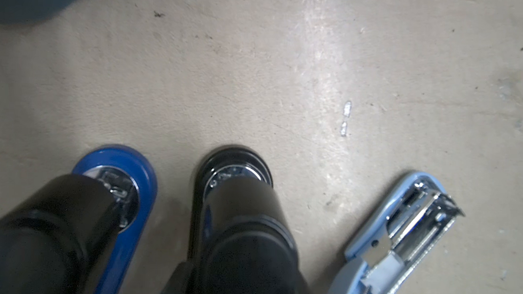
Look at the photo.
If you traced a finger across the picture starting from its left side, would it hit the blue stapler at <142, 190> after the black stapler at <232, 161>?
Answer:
No
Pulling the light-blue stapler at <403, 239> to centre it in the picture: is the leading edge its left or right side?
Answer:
Left
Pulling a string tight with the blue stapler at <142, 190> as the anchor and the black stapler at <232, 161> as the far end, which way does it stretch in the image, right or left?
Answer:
Right
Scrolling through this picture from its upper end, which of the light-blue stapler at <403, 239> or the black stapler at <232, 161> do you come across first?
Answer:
The black stapler
